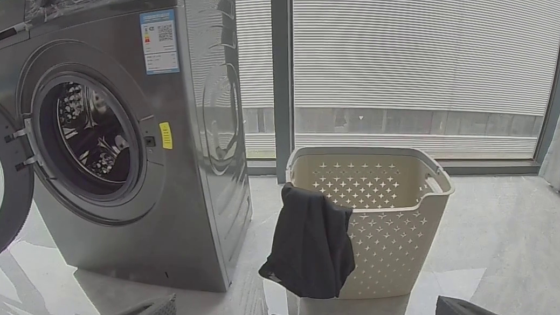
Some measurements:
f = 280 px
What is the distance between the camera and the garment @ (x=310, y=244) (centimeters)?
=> 55.5 cm
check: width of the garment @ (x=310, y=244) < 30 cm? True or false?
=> true
